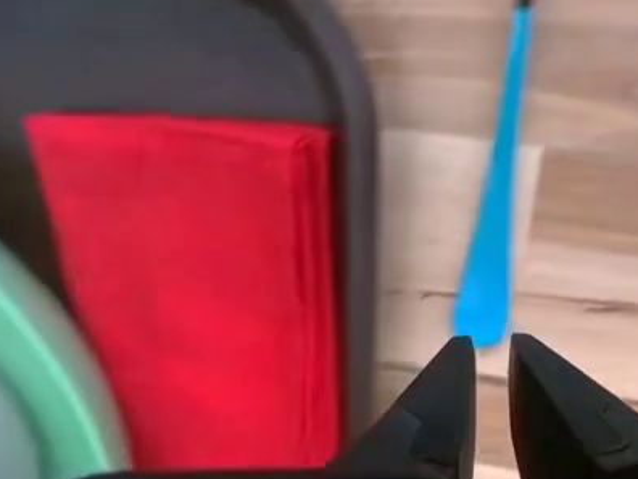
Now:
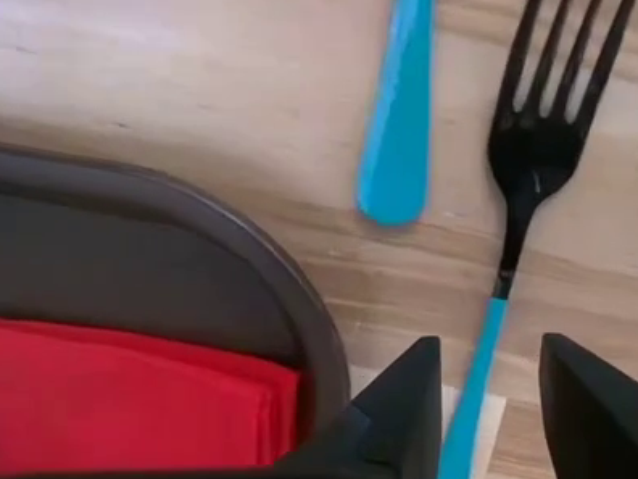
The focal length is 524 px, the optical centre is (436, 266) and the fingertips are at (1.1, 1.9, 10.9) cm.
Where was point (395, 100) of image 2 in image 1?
out of view
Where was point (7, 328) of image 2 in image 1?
[72, 126]
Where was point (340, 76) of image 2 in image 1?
out of view
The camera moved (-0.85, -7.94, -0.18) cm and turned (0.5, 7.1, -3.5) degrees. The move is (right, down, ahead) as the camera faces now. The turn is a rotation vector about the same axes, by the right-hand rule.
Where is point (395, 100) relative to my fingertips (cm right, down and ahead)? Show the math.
In image 1: out of view, so can't triangulate
Depth by eye ≈ 14.2 cm
Right of the camera = (x − centre x) × depth ÷ focal length = (395 − 436) × 14.2 ÷ 524 = -1.1 cm
Down from the camera = (y − centre y) × depth ÷ focal length = (100 − 266) × 14.2 ÷ 524 = -4.5 cm
Offset = (right, down, depth) − fingertips = (-1.1, -4.5, 14.2) − (1.1, 1.9, 10.9) = (-2.2, -6.4, 3.3) cm
Between the fingers? no
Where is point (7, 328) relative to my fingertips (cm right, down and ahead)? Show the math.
In image 1: (72, 126)
Lens distortion: small
Without the rotation = (72, 126) rotated by (-0.5, -7.1, 3.5) degrees = (-22, 91)
Shift in y = 91 − 328 = -237 px
Pixels from centre = 91 − 266 = -175 px
Depth = (focal length × move down − pixels from centre × move ahead) ÷ shift = (524 × (-7.94) − (-175) × (-0.18)) ÷ (-237) = (-4160.56 − 31.5) ÷ (-237) = -4192.06 ÷ (-237) = 17.7 cm
Right of the camera ≈ -14.7 cm
Down from the camera ≈ 2.1 cm
Offset = (right, down, depth) − fingertips = (-14.7, 2.1, 17.7) − (1.1, 1.9, 10.9) = (-15.8, 0.2, 6.8) cm
Between the fingers? no
